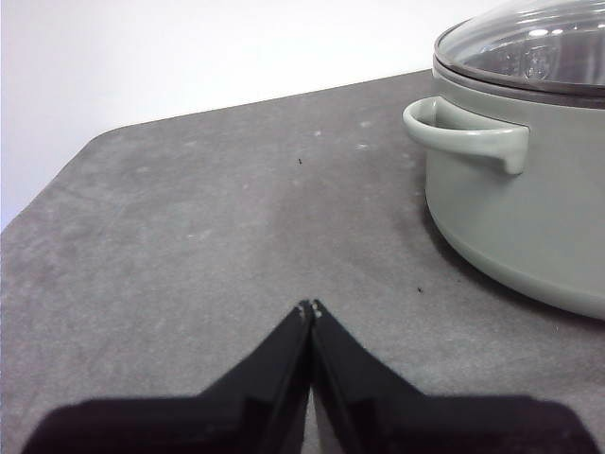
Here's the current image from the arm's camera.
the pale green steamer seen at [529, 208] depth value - 9 inches.
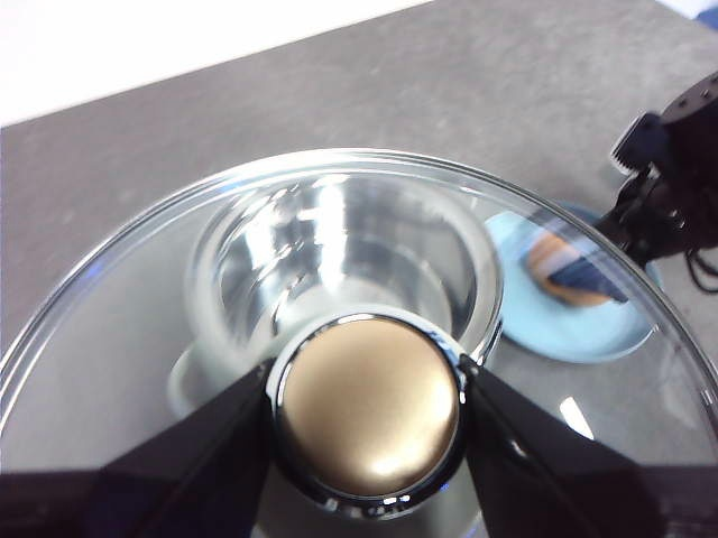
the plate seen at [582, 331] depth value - 20 inches.
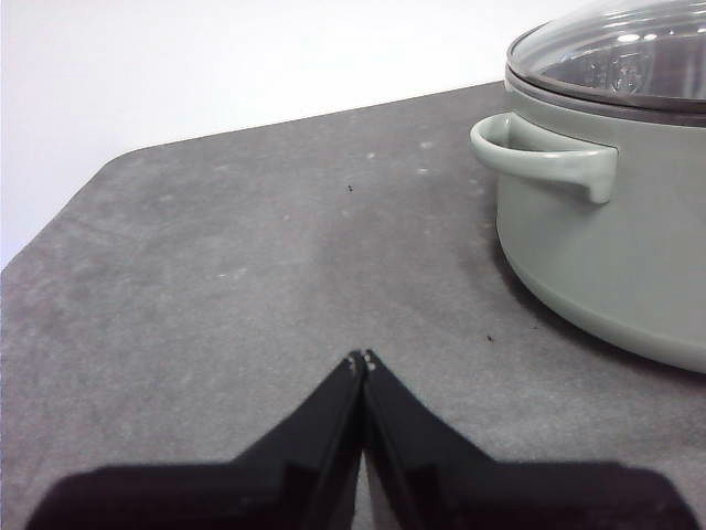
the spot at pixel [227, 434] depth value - 11 inches.
